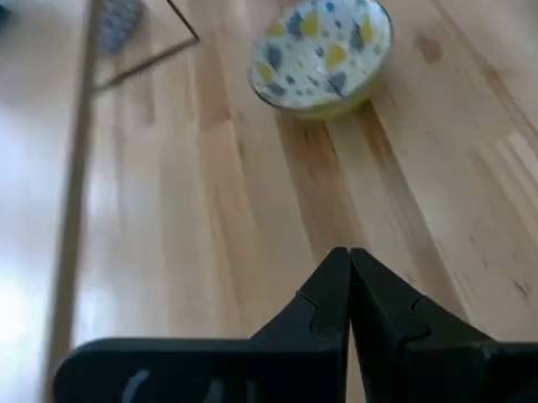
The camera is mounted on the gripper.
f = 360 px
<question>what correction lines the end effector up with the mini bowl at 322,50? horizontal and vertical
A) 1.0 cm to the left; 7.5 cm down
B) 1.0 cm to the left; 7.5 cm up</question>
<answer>B</answer>
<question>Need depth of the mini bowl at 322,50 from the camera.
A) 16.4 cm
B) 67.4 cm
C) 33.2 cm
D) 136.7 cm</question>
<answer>C</answer>
